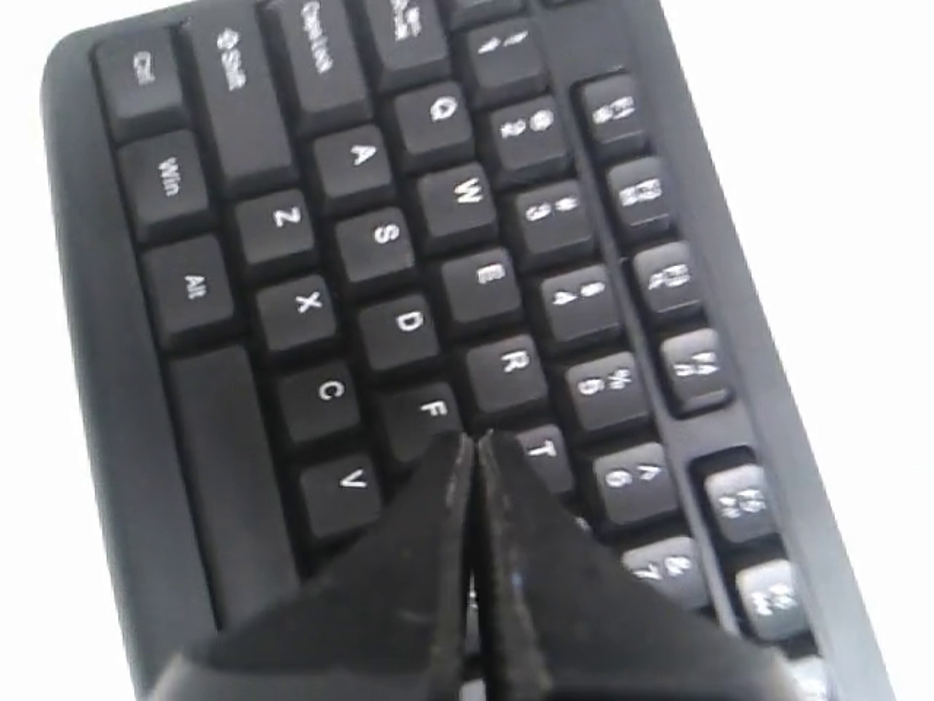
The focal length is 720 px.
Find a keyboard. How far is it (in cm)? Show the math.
Location: (365, 227)
Edge pixels: (75, 350), (774, 350)
Size in pixels = 774 - 75 = 699 px
True size ≈ 14.7 cm
Distance from the camera = focal length * true size / size in pixels = 720 * 14.7 / 699 = 15.1 cm
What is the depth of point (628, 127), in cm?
15.5
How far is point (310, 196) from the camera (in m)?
0.15
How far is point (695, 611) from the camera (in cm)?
14.2
